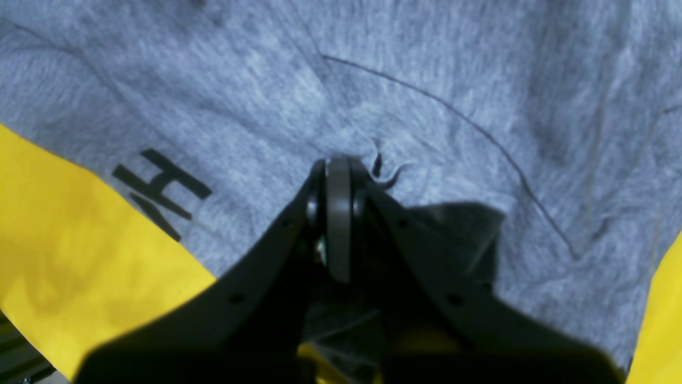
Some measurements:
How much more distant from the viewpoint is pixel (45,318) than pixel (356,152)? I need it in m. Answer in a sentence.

It's 0.035 metres farther away.

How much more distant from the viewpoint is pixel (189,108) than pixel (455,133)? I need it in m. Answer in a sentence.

It's 0.022 metres farther away.

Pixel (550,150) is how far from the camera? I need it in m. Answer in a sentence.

I'd estimate 0.113 metres.

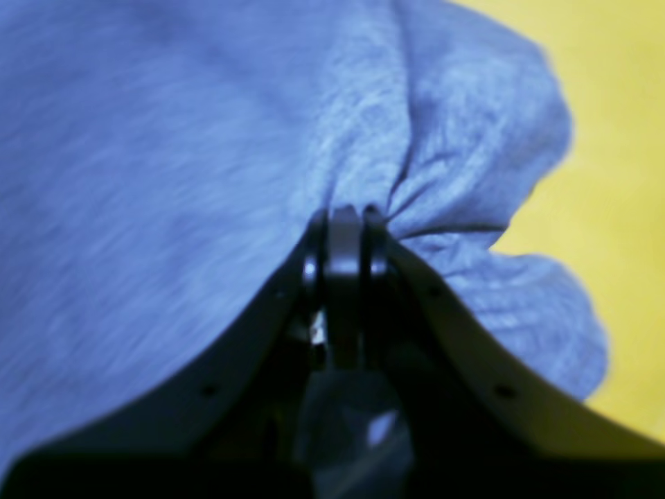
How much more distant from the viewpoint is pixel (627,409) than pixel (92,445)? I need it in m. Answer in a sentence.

It's 0.104 metres farther away.

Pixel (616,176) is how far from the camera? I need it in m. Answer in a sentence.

I'd estimate 0.162 metres.

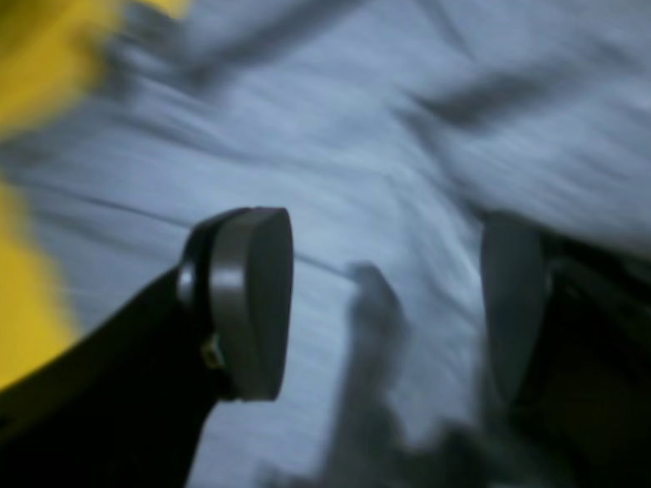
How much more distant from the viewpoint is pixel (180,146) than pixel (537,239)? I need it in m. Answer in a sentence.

It's 0.157 metres farther away.

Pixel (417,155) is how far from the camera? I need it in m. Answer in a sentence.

I'd estimate 0.191 metres.

